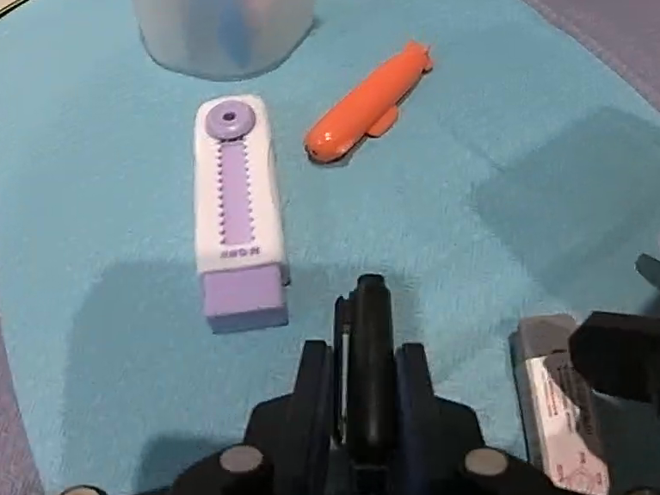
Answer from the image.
1. Could a parallel gripper set to 4 cm close around the orange marker seen at (x=369, y=108)? (yes/no)
yes
2. Before the grasp: does the purple-and-white correction tape seen at (x=240, y=249) fit within a 6 cm grip aperture? (yes/no)
yes
3. Kindly provide the distance between the purple-and-white correction tape seen at (x=240, y=249) and the black pen seen at (x=365, y=315). Measure in centimetres.
3.6
